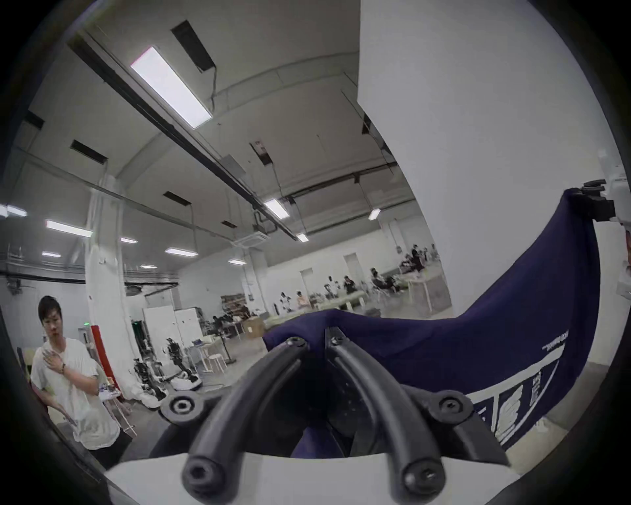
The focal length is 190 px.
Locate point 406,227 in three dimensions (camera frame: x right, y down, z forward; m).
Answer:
(4.423, -1.275, 8.382)

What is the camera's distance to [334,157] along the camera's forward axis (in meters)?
5.994

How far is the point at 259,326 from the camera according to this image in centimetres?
712.0

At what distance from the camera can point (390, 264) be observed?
26.742ft

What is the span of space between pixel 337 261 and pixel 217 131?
6.852m

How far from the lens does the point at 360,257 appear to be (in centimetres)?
835.9

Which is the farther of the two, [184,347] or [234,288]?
[234,288]

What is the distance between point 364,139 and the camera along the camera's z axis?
5.357 m

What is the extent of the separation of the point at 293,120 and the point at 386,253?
6726mm

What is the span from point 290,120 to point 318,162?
2.205 m

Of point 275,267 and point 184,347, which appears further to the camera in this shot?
point 275,267

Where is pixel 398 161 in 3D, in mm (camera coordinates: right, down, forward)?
(720, -803, 1404)

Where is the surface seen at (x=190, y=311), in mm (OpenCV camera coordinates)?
(-3968, 1861, 4871)

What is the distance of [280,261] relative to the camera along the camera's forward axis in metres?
8.692

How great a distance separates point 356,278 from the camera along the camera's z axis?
26.817 ft

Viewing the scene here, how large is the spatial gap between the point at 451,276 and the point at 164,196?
7.035 metres

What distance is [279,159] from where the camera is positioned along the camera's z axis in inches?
208.63

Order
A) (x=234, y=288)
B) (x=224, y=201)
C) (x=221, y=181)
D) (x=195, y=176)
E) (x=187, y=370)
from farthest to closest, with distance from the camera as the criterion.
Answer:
1. (x=234, y=288)
2. (x=224, y=201)
3. (x=221, y=181)
4. (x=195, y=176)
5. (x=187, y=370)

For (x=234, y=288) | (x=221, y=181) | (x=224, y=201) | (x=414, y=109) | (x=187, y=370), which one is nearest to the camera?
(x=414, y=109)

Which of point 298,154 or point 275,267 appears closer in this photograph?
point 298,154

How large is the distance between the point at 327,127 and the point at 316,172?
198.7cm

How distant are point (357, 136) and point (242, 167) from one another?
3.768m

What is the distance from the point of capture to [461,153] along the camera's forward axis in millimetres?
684
